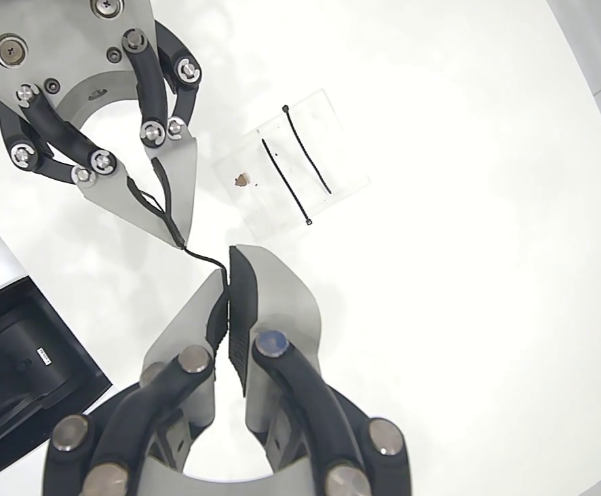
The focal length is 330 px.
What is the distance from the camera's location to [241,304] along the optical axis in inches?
3.88

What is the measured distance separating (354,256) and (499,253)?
156 mm

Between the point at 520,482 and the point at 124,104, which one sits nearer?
the point at 124,104

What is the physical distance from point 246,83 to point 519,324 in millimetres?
387

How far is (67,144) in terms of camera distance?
4.30 inches

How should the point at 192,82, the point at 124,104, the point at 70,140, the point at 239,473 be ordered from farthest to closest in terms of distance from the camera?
1. the point at 239,473
2. the point at 124,104
3. the point at 192,82
4. the point at 70,140

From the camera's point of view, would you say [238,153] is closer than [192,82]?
No

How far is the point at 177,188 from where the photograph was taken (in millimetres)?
135

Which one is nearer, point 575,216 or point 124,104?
point 124,104

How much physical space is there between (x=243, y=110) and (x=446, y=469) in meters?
0.460

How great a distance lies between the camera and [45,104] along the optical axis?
10.3 cm

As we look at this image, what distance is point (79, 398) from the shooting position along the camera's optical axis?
62.6cm

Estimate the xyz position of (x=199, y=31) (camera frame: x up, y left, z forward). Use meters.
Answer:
(0.208, 0.096, 0.299)

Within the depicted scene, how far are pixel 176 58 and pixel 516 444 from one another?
1.704 ft

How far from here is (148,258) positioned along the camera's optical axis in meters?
0.320

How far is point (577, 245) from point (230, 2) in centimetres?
44.3

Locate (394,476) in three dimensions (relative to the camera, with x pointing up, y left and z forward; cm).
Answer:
(-4.3, -1.7, 6.4)

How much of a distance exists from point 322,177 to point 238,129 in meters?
0.097

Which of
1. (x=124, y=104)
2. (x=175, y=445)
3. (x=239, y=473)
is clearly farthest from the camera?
(x=239, y=473)

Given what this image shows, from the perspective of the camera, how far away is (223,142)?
318 mm

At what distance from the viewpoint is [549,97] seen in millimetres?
366

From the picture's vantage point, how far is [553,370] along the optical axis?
410mm

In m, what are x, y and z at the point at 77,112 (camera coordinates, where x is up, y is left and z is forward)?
(0.056, 0.092, 0.121)
